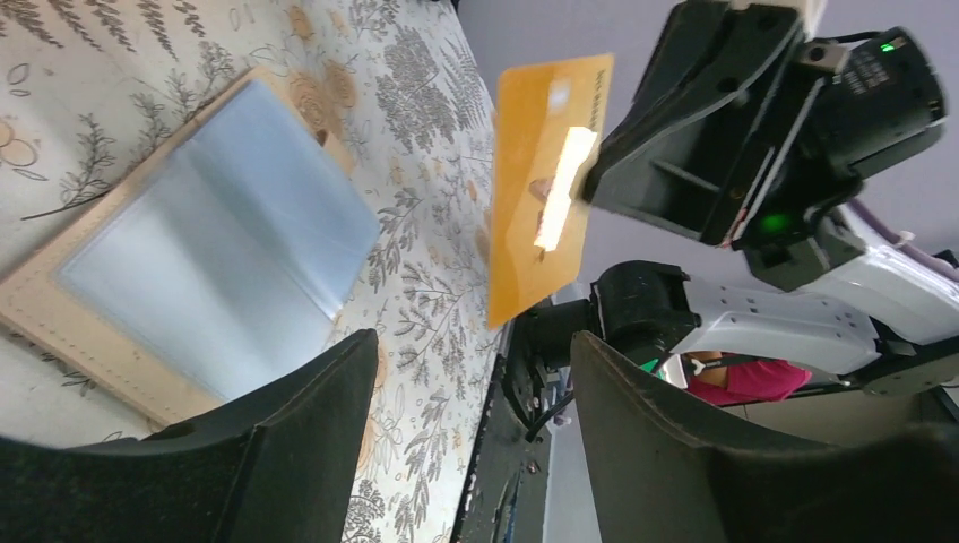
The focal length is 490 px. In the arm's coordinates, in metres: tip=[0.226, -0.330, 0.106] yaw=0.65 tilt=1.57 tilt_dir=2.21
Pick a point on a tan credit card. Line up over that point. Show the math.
Tan credit card: pixel (554, 95)
Going straight down, the gripper lands at: (248, 398)
Error right in the image: about -0.035 m (measured parallel to the ground, though from here the point appears right of the landing spot)
Error up in the image: about 0.049 m
Image right, in the arm's axes = (cos(yaw), sin(yaw)) = (cos(0.65), sin(0.65)) = (0.796, 0.605)
Image up, in the arm's axes = (-sin(yaw), cos(yaw)) = (-0.605, 0.796)
Move = error right * image right + error up * image up = -0.035 * (0.796, 0.605) + 0.049 * (-0.605, 0.796) = (-0.058, 0.018) m
New position = tip + move = (0.226, -0.330) + (-0.058, 0.018) = (0.168, -0.312) m
Distance to move = sqrt((-0.058)^2 + 0.018^2) = 0.061 m
Lined up to begin with (within 0.02 m)? 0.061 >= 0.02, so no
